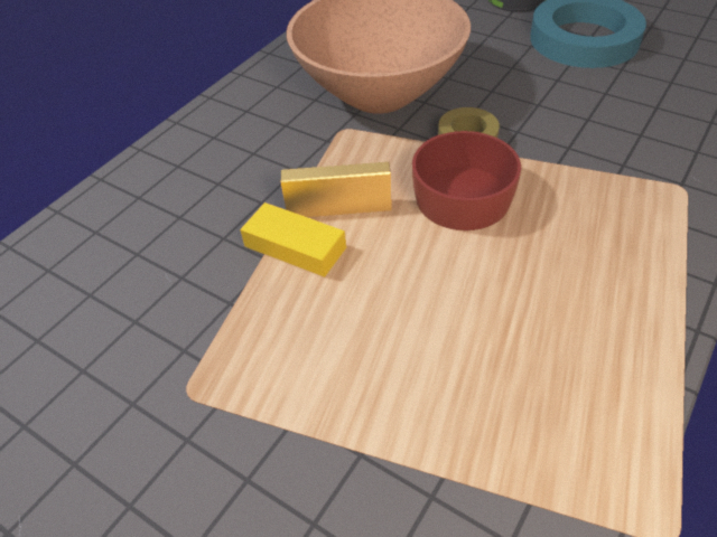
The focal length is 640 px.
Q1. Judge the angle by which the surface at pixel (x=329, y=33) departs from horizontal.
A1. 56 deg.

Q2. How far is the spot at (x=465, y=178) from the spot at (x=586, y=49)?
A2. 223 mm.

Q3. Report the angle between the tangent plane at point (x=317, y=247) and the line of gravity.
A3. 90 deg.

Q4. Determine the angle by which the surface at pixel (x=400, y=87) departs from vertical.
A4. 28 deg.

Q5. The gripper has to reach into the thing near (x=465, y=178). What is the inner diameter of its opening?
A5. 81 mm.

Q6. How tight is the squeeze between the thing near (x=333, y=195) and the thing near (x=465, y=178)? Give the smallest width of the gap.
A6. 18 mm.

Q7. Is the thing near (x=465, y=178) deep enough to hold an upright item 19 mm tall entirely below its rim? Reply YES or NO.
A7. YES.

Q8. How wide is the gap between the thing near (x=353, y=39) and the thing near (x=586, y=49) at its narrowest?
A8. 113 mm.

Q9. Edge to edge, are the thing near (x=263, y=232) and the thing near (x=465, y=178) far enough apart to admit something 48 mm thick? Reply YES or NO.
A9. YES.

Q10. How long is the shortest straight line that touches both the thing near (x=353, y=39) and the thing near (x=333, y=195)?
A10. 77 mm.

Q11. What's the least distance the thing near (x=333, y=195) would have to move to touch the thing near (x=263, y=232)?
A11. 8 mm.

